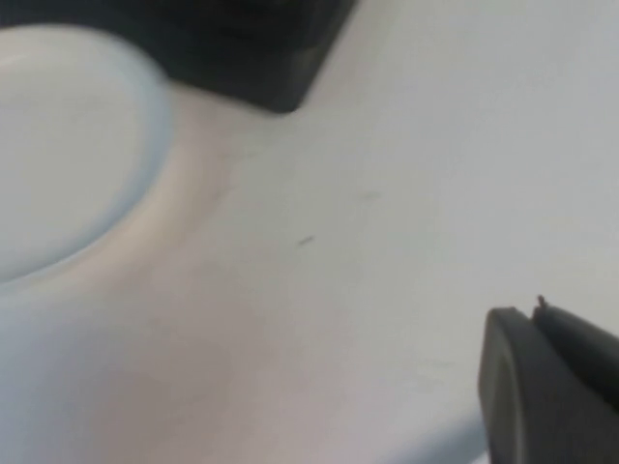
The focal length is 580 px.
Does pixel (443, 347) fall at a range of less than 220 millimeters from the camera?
Nope.
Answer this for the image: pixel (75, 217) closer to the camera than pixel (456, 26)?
Yep.
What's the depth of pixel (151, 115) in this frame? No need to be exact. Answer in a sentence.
I'd estimate 390 millimeters.
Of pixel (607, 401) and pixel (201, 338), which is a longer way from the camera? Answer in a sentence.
I'd go with pixel (201, 338).
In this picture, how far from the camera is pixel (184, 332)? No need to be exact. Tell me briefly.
About 297 millimeters.
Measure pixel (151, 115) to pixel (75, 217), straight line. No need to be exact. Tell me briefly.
Estimated: 92 millimeters.
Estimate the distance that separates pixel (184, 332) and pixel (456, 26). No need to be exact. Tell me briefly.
Close to 329 millimeters.
